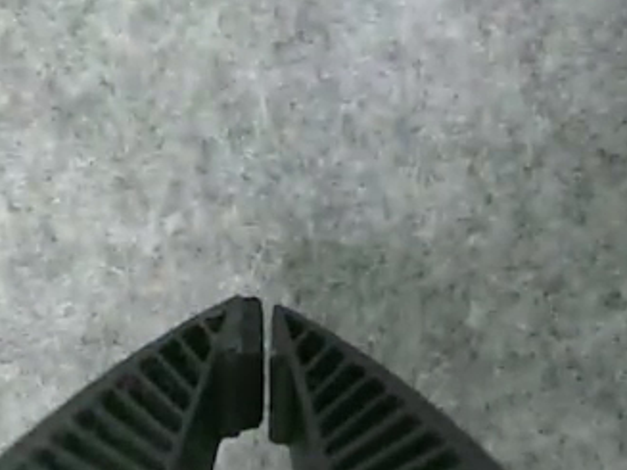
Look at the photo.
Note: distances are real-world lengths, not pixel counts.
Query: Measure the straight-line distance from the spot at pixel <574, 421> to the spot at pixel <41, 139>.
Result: The real-world distance between the spot at pixel <574, 421> and the spot at pixel <41, 139> is approximately 0.10 m.
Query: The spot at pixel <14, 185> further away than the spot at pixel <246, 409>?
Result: yes
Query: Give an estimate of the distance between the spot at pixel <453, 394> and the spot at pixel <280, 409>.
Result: The segment joining the spot at pixel <453, 394> and the spot at pixel <280, 409> has a length of 0.03 m.
